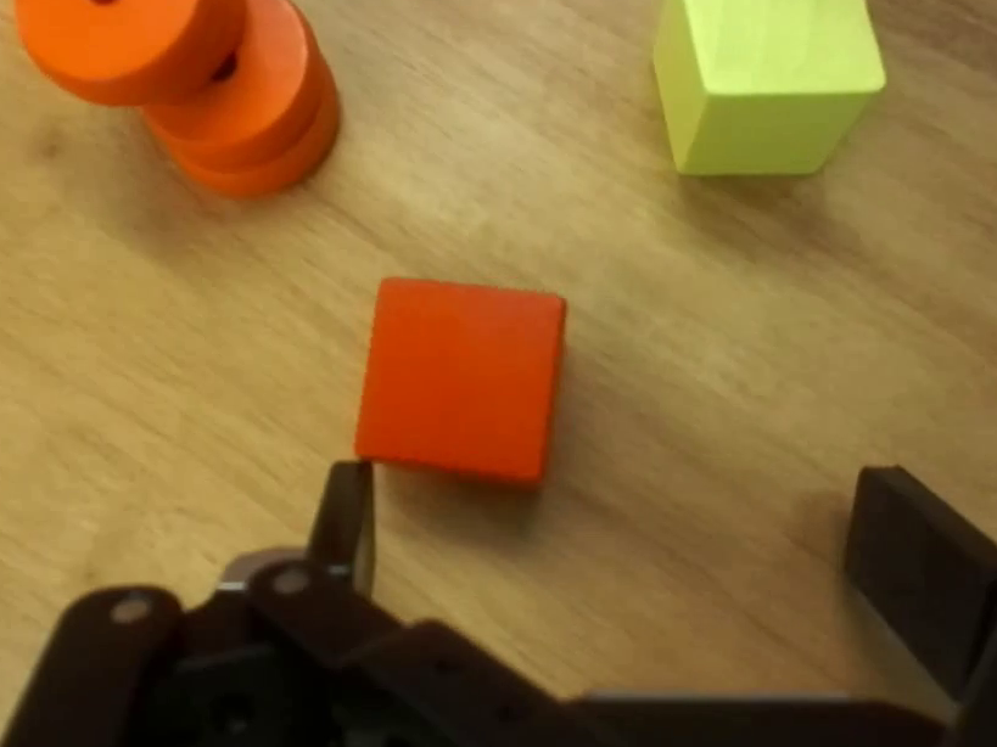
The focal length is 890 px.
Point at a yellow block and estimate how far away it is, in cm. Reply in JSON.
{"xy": [766, 43], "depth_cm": 14.7}
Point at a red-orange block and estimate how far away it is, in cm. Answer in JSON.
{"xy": [469, 338], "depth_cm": 14.9}
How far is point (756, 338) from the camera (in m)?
0.174
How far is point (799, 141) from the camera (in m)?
0.162
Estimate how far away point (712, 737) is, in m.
0.090
